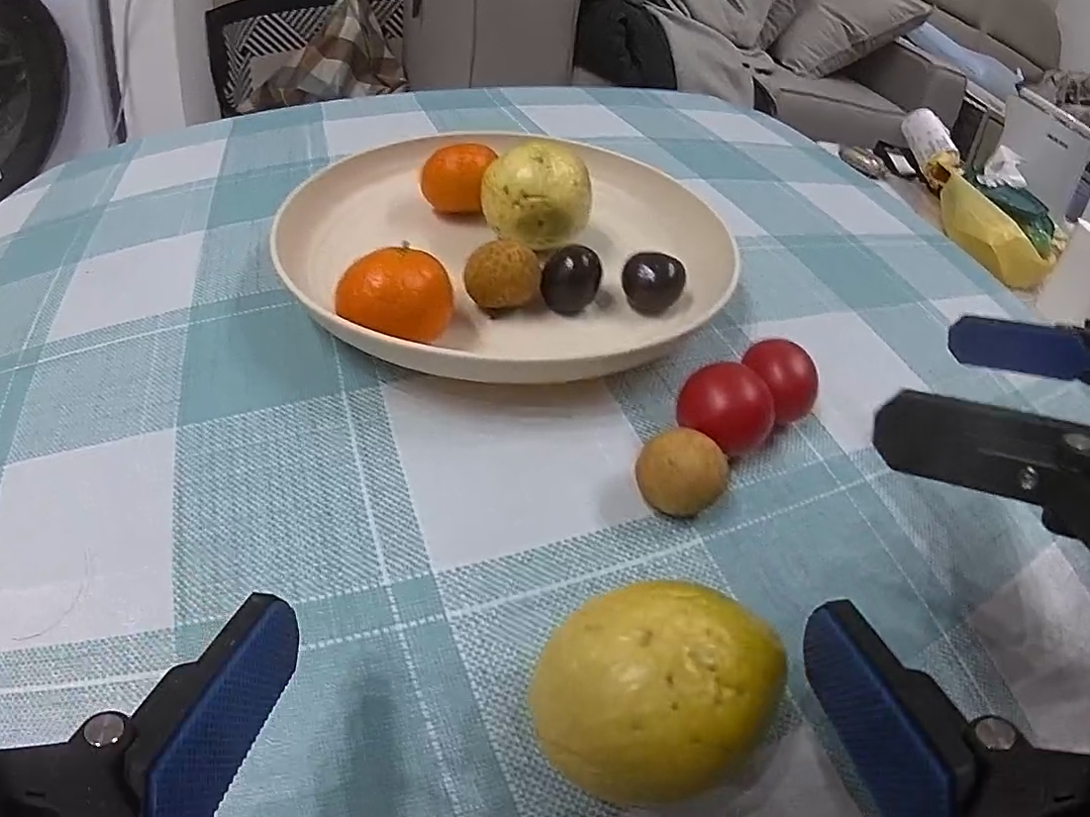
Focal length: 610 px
the yellow-green guava seen at (538, 192) camera range (mm): 230
cream plate (x, y): (369, 200)
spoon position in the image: Not in the image.
